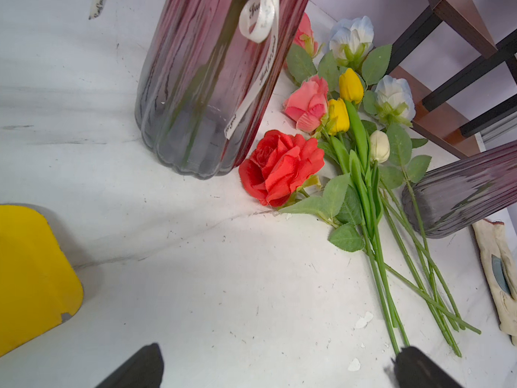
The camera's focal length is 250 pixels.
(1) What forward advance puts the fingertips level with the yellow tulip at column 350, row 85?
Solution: 34.3 centimeters
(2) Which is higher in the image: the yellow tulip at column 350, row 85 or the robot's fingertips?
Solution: the yellow tulip at column 350, row 85
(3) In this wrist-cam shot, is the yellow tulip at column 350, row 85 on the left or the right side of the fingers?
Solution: right
